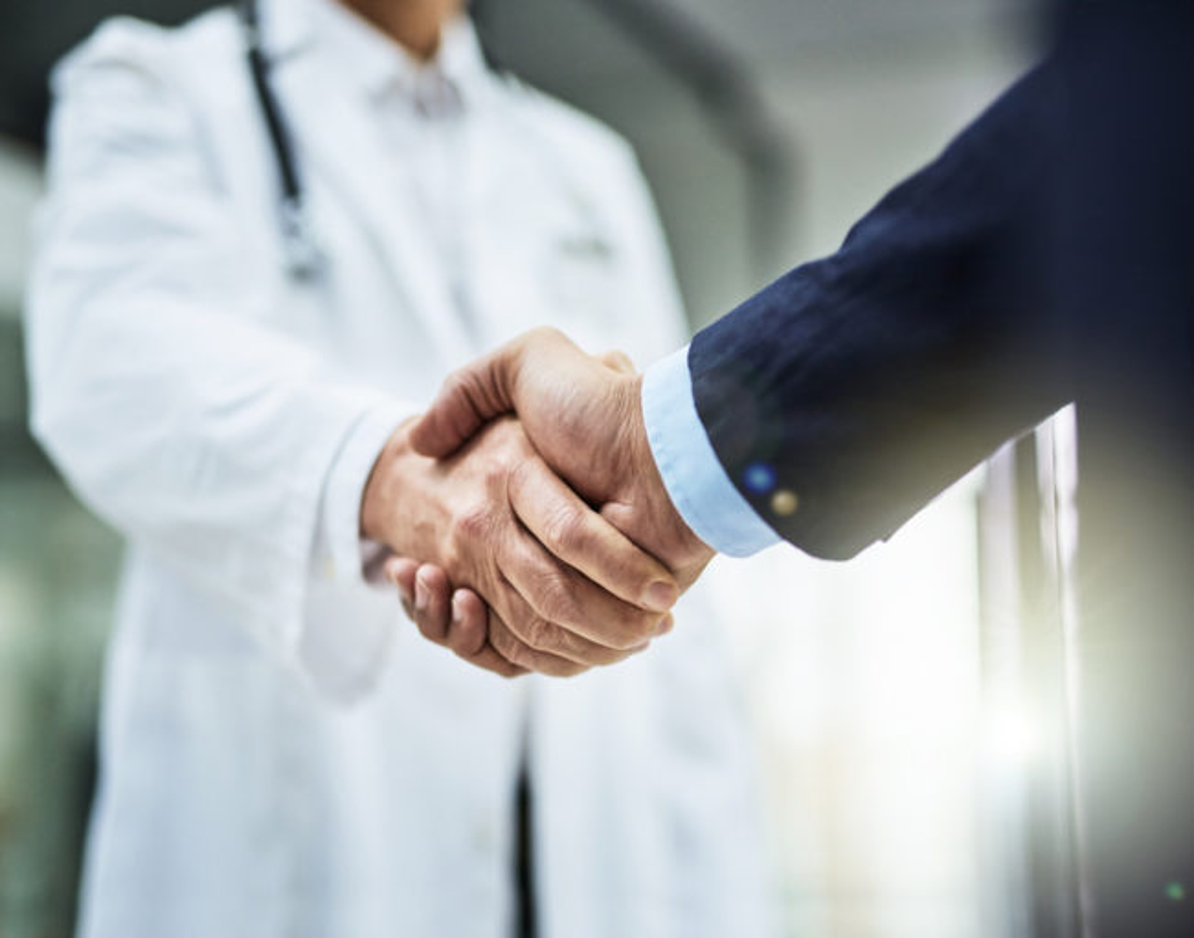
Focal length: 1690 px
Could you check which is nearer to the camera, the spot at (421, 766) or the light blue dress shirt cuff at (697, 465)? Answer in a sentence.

I'd say the light blue dress shirt cuff at (697, 465).

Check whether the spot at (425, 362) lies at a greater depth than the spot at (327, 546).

yes

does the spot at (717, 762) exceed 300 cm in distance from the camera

no

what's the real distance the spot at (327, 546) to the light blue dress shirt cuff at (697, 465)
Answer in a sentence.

It comes to 24.5 cm.

